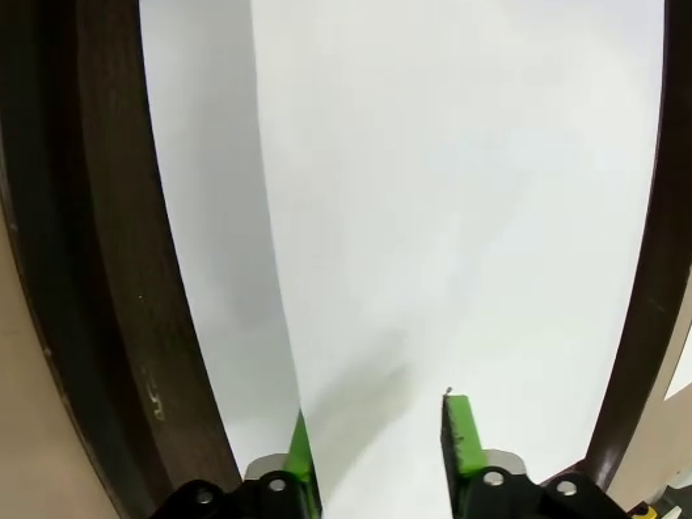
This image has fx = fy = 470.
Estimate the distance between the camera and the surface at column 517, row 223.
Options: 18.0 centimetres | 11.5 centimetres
18.0 centimetres

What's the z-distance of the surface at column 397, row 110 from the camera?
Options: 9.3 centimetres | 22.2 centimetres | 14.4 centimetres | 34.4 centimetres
14.4 centimetres

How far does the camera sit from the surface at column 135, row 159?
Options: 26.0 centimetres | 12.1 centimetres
12.1 centimetres

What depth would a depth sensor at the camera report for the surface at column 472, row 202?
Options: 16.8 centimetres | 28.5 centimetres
16.8 centimetres

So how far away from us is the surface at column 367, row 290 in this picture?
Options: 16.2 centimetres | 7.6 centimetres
16.2 centimetres

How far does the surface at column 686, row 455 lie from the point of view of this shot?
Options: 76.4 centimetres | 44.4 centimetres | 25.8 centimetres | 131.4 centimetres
44.4 centimetres

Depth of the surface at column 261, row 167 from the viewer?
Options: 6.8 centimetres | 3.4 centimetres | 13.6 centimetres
13.6 centimetres

